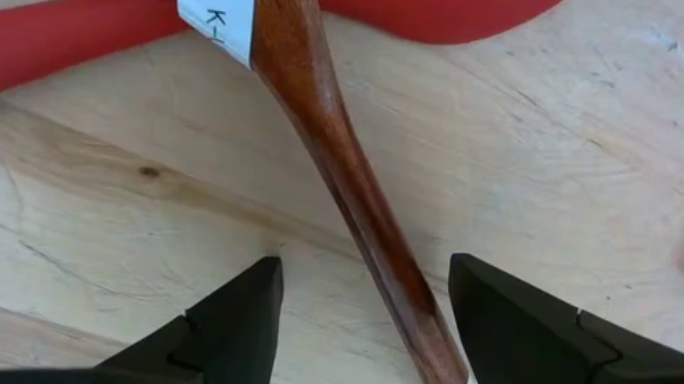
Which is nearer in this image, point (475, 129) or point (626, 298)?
point (475, 129)

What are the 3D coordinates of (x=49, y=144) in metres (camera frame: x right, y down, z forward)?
(-0.056, -0.009, 0.083)

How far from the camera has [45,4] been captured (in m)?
0.072

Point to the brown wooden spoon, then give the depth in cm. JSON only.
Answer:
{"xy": [329, 146], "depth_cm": 7.7}

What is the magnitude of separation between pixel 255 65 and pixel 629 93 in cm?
8.2

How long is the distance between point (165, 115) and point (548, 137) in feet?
0.265

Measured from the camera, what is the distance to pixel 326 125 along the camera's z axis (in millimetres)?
76

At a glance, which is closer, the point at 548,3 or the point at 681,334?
the point at 548,3

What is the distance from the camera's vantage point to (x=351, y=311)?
10.4cm

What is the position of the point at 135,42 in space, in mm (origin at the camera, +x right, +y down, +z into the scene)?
(-35, -25, 73)

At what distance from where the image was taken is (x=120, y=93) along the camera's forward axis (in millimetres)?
78

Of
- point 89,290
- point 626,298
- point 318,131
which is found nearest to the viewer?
point 318,131

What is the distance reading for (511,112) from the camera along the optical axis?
3.88 inches

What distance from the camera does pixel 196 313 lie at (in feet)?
0.242

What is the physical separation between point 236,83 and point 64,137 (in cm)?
3.4

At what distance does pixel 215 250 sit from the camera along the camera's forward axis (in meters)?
0.099

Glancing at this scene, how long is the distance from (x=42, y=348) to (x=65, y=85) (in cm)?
6.4

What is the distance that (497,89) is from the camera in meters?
0.096
